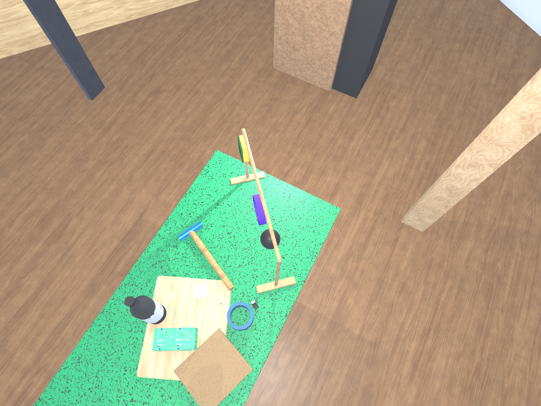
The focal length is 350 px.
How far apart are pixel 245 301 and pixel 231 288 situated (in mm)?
75

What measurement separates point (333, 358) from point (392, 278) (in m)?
0.607

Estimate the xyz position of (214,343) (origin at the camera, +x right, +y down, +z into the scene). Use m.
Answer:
(-0.206, 0.518, 1.287)

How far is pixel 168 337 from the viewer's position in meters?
1.263

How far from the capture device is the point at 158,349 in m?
1.246

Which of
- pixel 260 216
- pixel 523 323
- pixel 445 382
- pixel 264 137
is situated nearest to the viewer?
pixel 260 216

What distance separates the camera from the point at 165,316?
134.3cm

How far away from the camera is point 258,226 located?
151.2 centimetres

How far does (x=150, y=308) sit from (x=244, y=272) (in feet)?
1.300

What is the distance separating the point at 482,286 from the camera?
7.056 ft

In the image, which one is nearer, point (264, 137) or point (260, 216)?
point (260, 216)

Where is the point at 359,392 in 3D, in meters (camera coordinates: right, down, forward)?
(0.484, 1.032, 1.897)

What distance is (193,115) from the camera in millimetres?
2672

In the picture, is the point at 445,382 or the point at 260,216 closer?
the point at 260,216

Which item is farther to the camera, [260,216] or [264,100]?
[264,100]

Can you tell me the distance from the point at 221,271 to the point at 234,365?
350mm

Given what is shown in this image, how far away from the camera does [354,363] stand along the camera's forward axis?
1.959 meters

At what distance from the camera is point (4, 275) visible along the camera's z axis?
2.138m

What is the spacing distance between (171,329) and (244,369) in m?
0.301

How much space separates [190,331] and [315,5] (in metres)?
2.065

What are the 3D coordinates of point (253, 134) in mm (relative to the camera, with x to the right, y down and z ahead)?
(-129, -513, 2606)

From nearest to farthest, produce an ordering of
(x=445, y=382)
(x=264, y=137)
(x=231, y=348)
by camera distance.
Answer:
(x=231, y=348), (x=445, y=382), (x=264, y=137)

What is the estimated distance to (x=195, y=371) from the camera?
4.091 ft
